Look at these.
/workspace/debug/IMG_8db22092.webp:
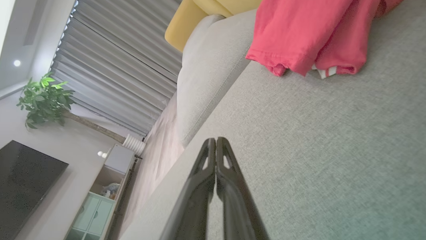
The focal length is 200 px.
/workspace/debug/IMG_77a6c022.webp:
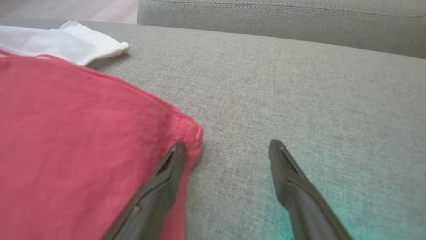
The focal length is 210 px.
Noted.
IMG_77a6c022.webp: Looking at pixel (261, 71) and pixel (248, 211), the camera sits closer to pixel (248, 211).
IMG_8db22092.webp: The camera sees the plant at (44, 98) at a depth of 9 ft.
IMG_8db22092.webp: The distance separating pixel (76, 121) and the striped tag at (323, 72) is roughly 12 ft.
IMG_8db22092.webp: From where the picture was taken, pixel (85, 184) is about 8 ft away.
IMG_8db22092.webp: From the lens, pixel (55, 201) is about 7 ft away.
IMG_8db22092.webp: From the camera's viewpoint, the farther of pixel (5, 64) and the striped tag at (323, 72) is pixel (5, 64).
